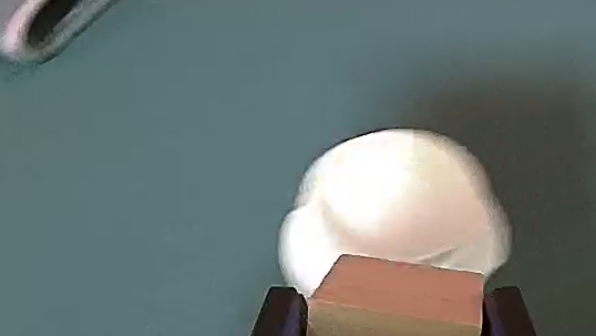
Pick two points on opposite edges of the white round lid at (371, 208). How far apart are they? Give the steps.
Real size ≈ 6.0 cm
Opposite edges: (285, 217), (495, 197)
Size in pixels = √((495 - 285)² + (217 - 197)²) = 211 px
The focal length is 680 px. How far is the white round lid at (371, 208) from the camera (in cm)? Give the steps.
Depth = focal length · real size / size in pixels = 680 · 6.0 / 211 = 19.3 cm
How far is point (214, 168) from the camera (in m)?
0.232
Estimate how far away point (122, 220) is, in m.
0.215
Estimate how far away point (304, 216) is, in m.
0.188
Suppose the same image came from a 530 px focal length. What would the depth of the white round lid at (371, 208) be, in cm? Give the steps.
Depth = focal length · real size / size in pixels = 530 · 6.0 / 211 = 15.1 cm
